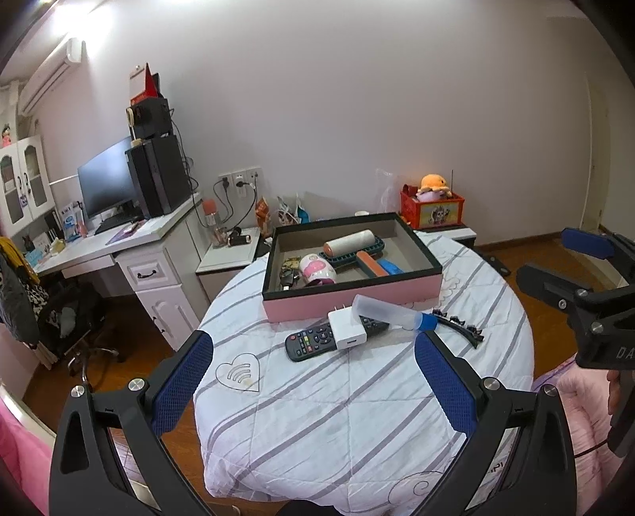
Which is the closer of the two, the blue cap at pixel (428,322) or the pink box at pixel (305,307)? -> It's the blue cap.
Distance of the white desk at pixel (131,238) from the lens? -> Estimated at 80.0 cm.
From this vantage point, how far off is the black remote at pixel (313,341)? -> Close to 31.9 cm.
For my depth test, please say which of the lint roller at pixel (349,241) and the black hair clip at pixel (460,327) is the farther object. -> The lint roller.
Kindly provide the distance between the black remote at pixel (313,341) and the blue cap at pixel (428,322). -> That's roughly 16.0 cm.
Set the gripper width for the white charger at pixel (347,329): how wide is it? -> roughly 3.9 cm
